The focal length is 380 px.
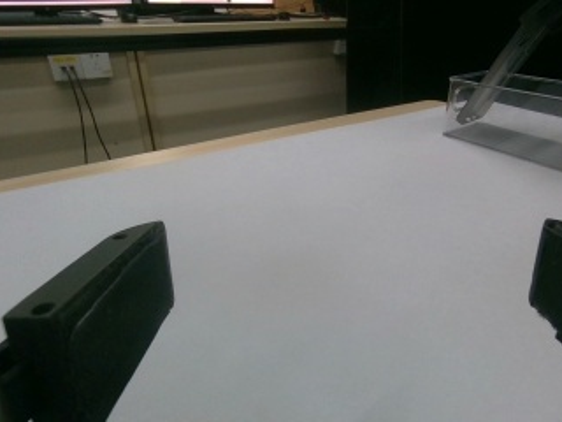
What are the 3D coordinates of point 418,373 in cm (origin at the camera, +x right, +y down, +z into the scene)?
(6.7, 7.9, 18.0)

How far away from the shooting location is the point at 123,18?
1518 millimetres

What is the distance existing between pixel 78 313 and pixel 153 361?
14.8 cm

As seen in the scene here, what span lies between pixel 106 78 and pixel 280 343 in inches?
55.16

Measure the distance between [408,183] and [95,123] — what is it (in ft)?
4.336

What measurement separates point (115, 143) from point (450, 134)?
4.254 ft

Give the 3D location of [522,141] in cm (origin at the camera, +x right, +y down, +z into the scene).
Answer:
(27.1, -7.8, 40.4)

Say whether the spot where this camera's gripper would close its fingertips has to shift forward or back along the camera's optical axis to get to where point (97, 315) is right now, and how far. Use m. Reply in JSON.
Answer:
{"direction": "back", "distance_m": 0.044}

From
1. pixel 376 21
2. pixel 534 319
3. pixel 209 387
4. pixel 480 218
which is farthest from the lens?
pixel 376 21

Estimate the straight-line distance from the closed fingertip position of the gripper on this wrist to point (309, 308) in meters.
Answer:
0.121

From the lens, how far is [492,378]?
174mm

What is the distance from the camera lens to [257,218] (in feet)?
1.037

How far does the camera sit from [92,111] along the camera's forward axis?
1.374 m

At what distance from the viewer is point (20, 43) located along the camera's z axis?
2.878 ft

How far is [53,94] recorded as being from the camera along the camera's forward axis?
1290 millimetres

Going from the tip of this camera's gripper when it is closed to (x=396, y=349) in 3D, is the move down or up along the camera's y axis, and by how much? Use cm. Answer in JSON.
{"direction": "down", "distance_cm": 6.4}

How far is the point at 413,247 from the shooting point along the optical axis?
272 millimetres

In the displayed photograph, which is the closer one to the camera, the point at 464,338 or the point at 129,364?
the point at 129,364

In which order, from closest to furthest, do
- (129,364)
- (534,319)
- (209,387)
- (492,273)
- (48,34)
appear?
(129,364), (209,387), (534,319), (492,273), (48,34)

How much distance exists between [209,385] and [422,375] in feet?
0.332

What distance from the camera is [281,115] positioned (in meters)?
1.825

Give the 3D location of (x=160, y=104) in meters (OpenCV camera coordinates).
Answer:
(-0.456, -0.406, 1.498)

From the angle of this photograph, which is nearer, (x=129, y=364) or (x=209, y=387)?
(x=129, y=364)

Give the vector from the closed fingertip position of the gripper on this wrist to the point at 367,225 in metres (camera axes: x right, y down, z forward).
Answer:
(0.051, 0.004, 0.188)

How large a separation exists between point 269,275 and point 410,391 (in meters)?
0.112

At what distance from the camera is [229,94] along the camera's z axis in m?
1.635

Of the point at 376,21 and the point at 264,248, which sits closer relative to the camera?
the point at 264,248
